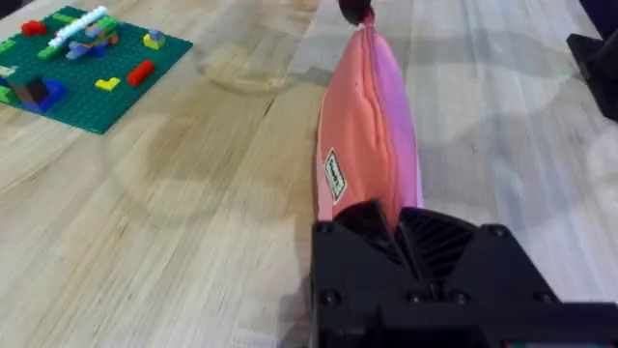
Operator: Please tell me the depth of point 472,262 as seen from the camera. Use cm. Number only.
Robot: 13.8
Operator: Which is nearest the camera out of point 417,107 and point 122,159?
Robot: point 122,159
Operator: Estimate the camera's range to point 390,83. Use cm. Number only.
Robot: 20.6
